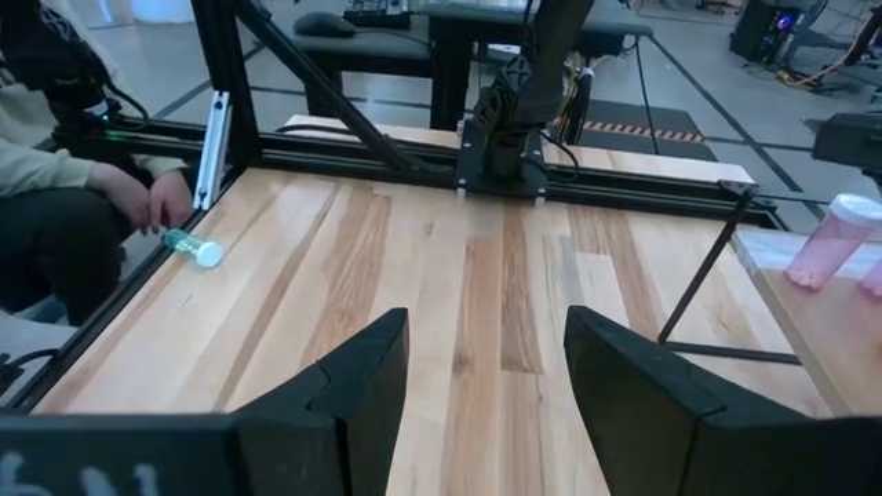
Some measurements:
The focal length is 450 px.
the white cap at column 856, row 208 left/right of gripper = right
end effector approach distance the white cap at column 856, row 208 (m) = 0.16
